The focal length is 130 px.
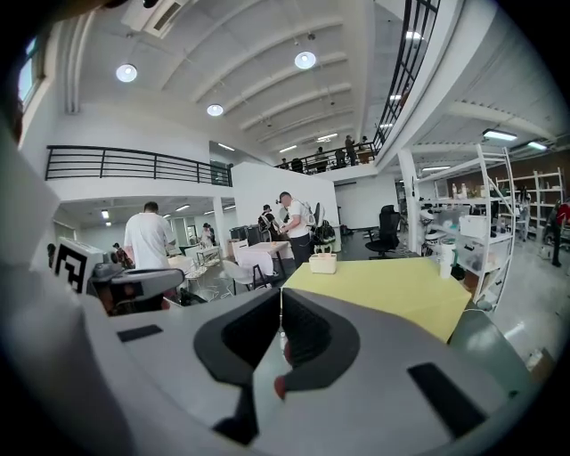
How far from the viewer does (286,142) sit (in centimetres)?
785.2

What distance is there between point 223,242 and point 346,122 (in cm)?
871.3

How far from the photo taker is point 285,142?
25.707ft

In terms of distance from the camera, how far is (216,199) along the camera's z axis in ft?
15.319

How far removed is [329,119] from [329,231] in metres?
6.533

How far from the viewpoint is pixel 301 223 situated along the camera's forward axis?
2111 mm

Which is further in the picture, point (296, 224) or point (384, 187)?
point (384, 187)

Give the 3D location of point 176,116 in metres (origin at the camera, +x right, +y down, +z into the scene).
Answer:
(-3.729, -3.691, 3.162)

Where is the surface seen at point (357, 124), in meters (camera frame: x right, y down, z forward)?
(3.613, -4.812, 5.237)

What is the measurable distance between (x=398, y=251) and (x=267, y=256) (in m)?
3.062

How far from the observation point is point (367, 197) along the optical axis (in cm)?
543.7

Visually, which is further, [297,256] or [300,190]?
[300,190]

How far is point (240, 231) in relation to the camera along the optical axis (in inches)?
181.77

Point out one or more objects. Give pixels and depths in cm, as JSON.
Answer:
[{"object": "yellow table", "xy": [391, 288], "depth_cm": 63.6}]

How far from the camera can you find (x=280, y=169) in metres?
4.279

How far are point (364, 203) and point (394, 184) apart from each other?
162.8 centimetres

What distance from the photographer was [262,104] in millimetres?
4703

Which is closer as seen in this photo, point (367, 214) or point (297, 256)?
point (297, 256)
